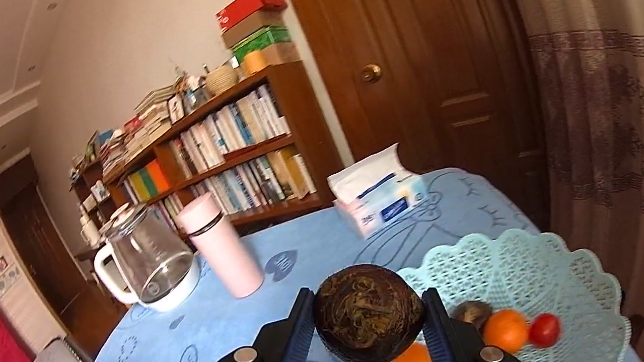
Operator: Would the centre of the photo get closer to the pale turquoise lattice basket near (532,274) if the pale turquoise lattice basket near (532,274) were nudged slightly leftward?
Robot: Yes
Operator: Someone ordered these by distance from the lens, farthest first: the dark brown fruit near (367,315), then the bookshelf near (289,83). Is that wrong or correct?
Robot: Wrong
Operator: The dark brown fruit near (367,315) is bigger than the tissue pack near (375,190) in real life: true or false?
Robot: False
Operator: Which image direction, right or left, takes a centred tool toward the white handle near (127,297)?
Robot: Left
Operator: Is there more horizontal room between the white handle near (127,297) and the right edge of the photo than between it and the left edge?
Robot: Yes
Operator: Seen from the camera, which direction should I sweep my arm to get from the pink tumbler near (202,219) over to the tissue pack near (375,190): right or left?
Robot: Right
